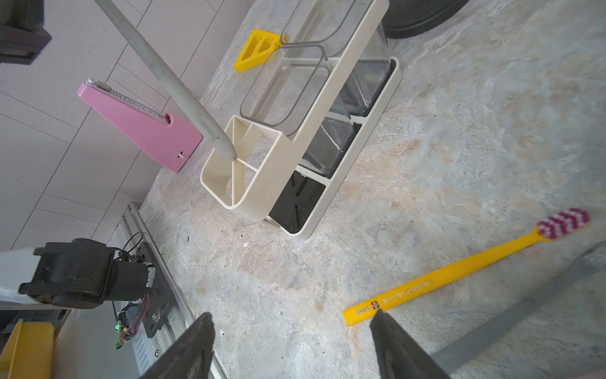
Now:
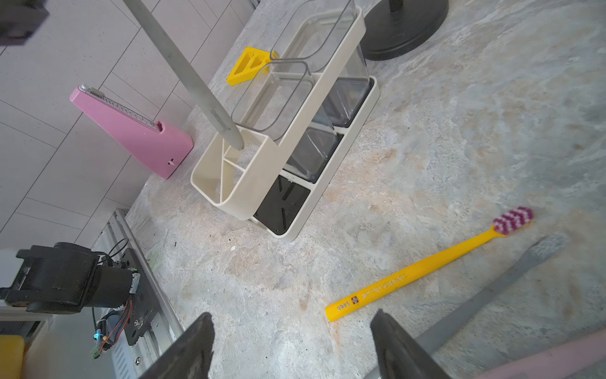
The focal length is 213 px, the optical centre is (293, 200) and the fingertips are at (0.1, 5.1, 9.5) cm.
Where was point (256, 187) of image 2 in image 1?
[269, 187]
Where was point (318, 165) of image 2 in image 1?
[333, 159]
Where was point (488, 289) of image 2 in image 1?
[529, 300]
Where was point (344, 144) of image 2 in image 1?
[362, 135]
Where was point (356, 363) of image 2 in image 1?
[376, 370]
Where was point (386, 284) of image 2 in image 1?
[410, 289]
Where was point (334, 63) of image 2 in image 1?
[353, 46]
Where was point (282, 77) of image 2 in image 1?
[295, 63]
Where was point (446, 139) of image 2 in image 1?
[480, 128]
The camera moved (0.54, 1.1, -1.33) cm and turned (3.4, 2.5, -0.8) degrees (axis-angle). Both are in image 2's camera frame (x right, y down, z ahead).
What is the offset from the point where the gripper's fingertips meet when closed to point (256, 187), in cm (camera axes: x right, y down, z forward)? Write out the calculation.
Match in image 1: (269, 187)
Lens distortion: small
Corrected for the turn = (269, 187) rotated by (-3.4, -2.5, 0.8) degrees = (260, 199)
Disparity in y = 199 − 187 = 12 px
Pixels from centre = 199 − 200 = -1 px
Depth = (focal length × move down − pixels from centre × move ahead) / disparity = (213 × 1.1 − (-1) × (-1.33)) / 12 = (234.3 − 1.33) / 12 = 232.97 / 12 = 19.4 cm
Right of the camera = (x − centre x) × depth / focal length = (256 − 293) × 19.4 / 213 = -3.4 cm
Down from the camera = (y − centre y) × depth / focal length = (187 − 200) × 19.4 / 213 = -1.2 cm
From the fingertips = (right, down, depth) − fingertips = (-3.4, -1.2, 19.4) − (0.1, 5.1, 9.5) = (-3.5, -6.3, 9.9) cm
Between the fingers? no
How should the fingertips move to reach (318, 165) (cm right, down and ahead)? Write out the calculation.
Match in image 1: (333, 159)
Lens distortion: small
Corrected for the turn = (333, 159) rotated by (-3.4, -2.5, 0.8) degrees = (324, 173)
Disparity in y = 173 − 165 = 8 px, too small to triangulate
Depth by eye ≈ 26.3 cm
Right of the camera ≈ 3.1 cm
Down from the camera ≈ -4.0 cm
From the fingertips = (right, down, depth) − fingertips = (3.1, -4.0, 26.3) − (0.1, 5.1, 9.5) = (3.0, -9.1, 16.8) cm
Between the fingers? no
